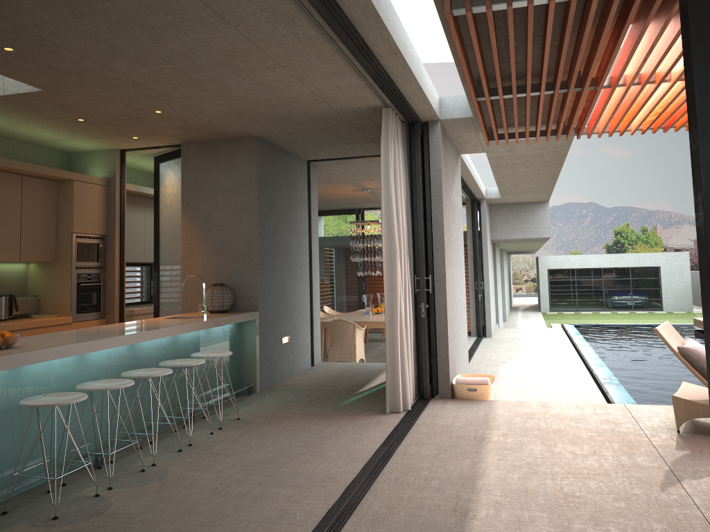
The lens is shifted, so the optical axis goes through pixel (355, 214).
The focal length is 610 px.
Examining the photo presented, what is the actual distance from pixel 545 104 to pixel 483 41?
2052mm

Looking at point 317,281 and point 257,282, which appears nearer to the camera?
point 257,282

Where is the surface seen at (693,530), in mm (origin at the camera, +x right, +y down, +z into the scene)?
(1728, 1615, 3131)

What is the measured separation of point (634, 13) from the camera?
3.47 m

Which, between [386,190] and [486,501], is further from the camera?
[386,190]

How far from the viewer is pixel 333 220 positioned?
16.4 meters

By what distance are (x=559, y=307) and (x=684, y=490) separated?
28.0 metres

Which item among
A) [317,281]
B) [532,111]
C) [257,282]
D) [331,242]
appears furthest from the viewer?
[331,242]

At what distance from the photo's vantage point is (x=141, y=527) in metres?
3.30

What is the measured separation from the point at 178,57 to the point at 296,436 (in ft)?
10.3

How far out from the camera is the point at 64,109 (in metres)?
5.87

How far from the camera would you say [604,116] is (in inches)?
246

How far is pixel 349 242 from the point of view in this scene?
53.2 feet

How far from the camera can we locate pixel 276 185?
7.73 metres

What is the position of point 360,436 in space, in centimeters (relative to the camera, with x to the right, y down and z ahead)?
(4, 180, 499)

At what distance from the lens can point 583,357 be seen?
1091cm

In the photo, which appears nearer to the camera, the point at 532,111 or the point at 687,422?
the point at 687,422

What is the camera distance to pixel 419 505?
11.7ft

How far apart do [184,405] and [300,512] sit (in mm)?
2648

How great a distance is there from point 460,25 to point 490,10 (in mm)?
710

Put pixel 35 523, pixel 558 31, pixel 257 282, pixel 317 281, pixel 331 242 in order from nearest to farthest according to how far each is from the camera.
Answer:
pixel 35 523, pixel 558 31, pixel 257 282, pixel 317 281, pixel 331 242

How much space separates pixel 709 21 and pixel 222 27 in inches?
111

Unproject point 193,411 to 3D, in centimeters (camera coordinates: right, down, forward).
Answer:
(-147, 180, 559)
